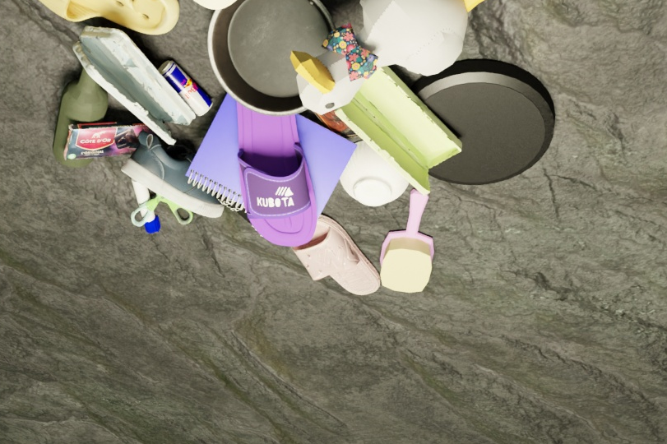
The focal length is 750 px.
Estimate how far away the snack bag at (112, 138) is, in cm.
120.0
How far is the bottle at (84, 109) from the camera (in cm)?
118.7
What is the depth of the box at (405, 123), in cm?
105.6
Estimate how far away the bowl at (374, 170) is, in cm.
118.7
